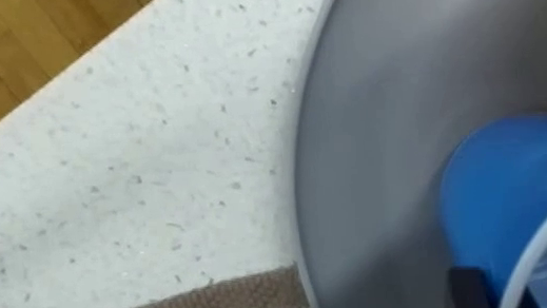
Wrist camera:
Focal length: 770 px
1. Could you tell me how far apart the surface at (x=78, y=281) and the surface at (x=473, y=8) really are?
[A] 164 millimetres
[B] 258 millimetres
A
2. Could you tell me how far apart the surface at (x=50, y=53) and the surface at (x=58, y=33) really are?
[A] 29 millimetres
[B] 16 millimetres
A
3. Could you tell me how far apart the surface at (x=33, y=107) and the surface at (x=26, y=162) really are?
19 millimetres
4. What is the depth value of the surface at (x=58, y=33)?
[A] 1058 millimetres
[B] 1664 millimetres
A
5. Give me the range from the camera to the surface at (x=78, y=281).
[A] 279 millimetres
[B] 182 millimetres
A
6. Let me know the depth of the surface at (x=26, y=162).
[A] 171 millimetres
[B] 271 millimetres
B
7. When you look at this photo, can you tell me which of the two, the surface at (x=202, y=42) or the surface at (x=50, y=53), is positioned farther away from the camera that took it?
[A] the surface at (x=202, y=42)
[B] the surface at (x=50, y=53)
B
